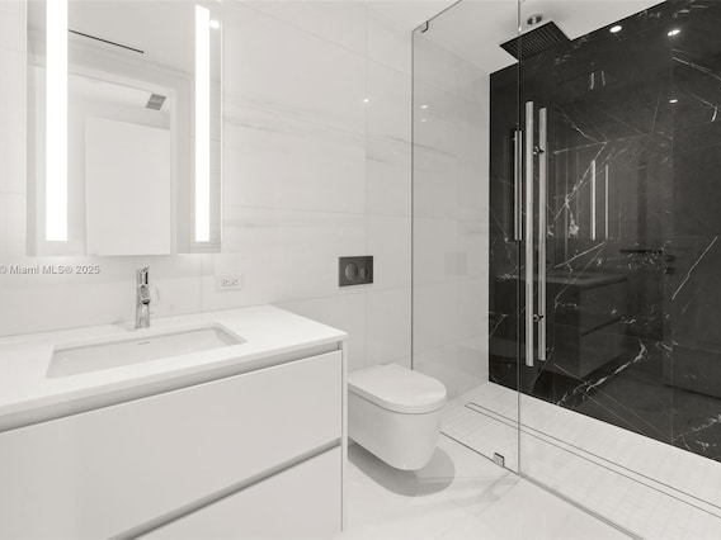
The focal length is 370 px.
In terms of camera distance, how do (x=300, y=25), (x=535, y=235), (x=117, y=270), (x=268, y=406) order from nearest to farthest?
(x=268, y=406), (x=117, y=270), (x=300, y=25), (x=535, y=235)

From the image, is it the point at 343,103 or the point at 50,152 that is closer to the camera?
the point at 50,152

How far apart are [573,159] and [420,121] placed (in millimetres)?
940

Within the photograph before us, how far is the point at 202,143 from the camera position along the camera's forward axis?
1335 millimetres

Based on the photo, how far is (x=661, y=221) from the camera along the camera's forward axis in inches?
78.1

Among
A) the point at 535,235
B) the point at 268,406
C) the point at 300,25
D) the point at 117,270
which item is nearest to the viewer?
the point at 268,406

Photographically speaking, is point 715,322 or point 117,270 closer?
point 117,270

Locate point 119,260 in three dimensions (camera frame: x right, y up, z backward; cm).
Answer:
(-82, 3, -120)

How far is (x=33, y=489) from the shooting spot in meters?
0.64

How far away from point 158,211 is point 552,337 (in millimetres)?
2239

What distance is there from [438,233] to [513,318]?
0.63 metres

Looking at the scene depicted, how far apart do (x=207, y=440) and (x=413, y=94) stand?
2.06m

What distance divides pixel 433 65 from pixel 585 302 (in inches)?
65.7

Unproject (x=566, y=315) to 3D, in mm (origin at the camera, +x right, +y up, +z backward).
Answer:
(1263, -278, -2315)

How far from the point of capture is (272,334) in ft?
3.61

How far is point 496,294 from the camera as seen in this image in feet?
7.07

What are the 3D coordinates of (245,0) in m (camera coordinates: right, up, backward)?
(-0.47, 1.09, -1.45)

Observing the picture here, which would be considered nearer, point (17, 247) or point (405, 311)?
point (17, 247)

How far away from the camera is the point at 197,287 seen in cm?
136

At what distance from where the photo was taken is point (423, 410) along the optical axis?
1.52m

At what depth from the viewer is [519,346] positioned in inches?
82.9

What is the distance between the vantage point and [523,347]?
6.89 ft

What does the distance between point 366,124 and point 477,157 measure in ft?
2.20
